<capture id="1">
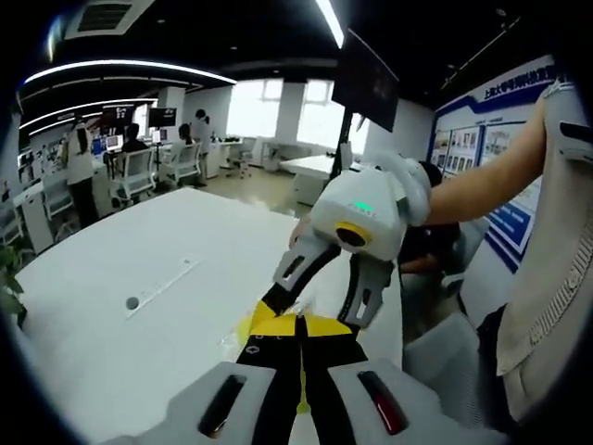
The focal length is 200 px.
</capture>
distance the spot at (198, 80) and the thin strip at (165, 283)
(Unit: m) I'd say 6.27 m.
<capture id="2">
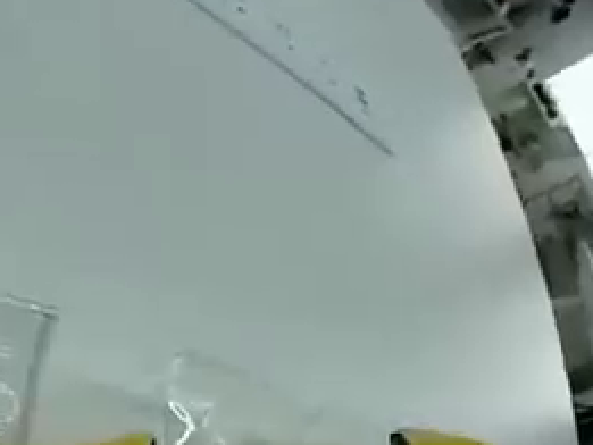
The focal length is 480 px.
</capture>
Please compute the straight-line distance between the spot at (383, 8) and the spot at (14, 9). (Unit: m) It comes to 0.50 m.
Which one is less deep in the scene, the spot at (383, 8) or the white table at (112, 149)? It looks like the white table at (112, 149) is nearer.
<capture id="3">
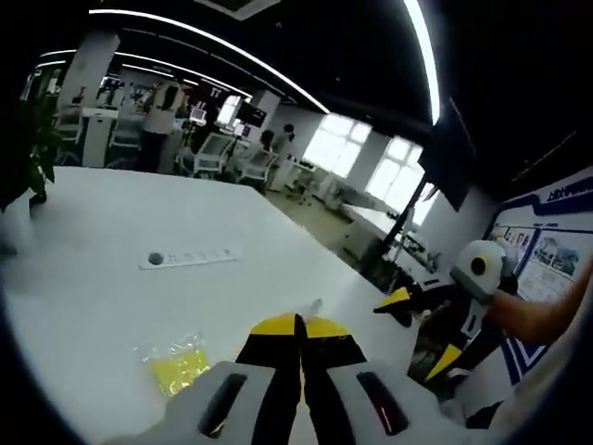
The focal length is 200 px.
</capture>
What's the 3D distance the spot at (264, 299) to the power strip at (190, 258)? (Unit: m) Straight line: 0.21 m.
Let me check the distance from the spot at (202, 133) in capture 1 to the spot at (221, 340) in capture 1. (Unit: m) My estimate is 3.49 m.
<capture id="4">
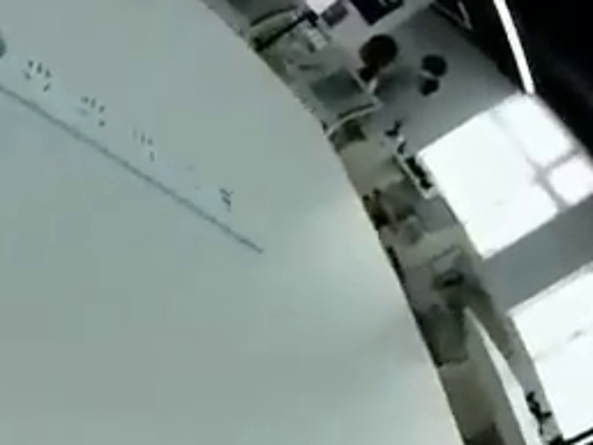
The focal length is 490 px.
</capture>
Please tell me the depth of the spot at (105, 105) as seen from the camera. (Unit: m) The camera is 0.29 m from the spot at (105, 105).
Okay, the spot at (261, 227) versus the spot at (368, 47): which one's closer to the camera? Pretty sure it's the spot at (261, 227).
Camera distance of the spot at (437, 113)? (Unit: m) It's about 5.78 m away.
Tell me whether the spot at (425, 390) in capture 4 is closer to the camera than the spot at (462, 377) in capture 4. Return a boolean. True
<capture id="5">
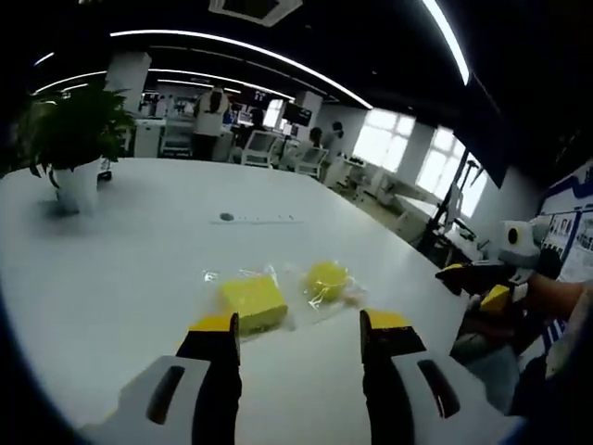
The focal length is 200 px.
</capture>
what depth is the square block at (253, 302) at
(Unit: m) Its depth is about 0.25 m.
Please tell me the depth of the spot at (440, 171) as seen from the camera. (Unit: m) 3.71 m, roughly.
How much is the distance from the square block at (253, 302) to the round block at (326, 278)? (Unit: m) Around 0.15 m, point to point.
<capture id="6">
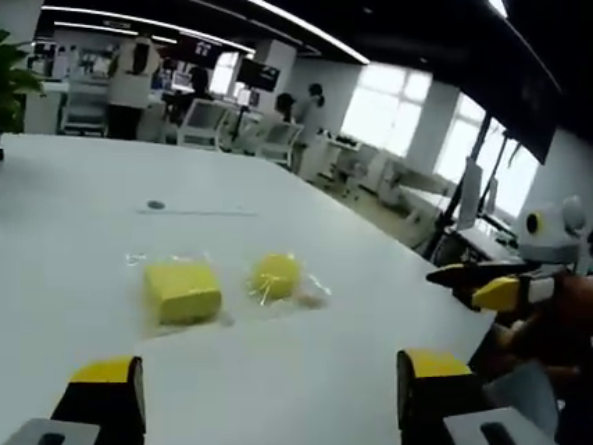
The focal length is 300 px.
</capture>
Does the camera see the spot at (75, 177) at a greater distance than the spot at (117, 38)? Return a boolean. False
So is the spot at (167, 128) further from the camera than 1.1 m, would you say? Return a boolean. True
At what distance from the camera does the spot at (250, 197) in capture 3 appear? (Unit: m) Looks like 1.04 m.
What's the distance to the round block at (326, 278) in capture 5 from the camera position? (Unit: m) Its depth is about 0.35 m.
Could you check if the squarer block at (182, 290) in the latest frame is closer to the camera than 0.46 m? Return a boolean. True
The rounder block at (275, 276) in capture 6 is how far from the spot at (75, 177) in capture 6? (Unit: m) ~0.54 m
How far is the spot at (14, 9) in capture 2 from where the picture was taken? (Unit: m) Looks like 0.14 m.
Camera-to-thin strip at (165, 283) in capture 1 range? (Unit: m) Maybe 0.40 m.
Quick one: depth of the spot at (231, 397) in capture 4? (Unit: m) The spot at (231, 397) in capture 4 sits about 0.23 m away.
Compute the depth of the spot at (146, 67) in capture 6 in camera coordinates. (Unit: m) Around 2.21 m.
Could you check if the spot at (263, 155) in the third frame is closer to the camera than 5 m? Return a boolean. True
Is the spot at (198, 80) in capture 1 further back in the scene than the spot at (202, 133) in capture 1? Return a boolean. True
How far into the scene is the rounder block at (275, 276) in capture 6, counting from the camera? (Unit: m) The rounder block at (275, 276) in capture 6 sits about 0.43 m away.
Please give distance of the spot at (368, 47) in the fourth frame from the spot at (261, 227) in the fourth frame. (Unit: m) Roughly 2.68 m in a straight line.
